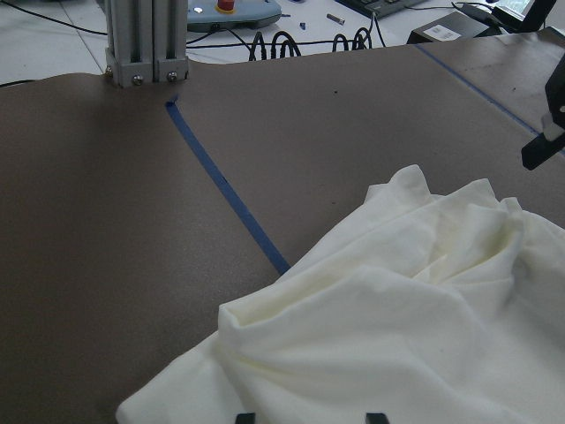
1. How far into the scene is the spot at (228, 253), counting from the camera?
Around 27.6 centimeters.
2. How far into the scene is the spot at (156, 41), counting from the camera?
Around 35.6 centimeters.
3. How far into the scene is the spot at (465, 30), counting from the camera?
Around 81.7 centimeters.
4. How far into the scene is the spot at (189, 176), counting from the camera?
Around 31.8 centimeters.
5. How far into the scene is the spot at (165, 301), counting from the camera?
Around 24.2 centimeters.
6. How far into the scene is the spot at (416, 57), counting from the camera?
Around 57.5 centimeters.
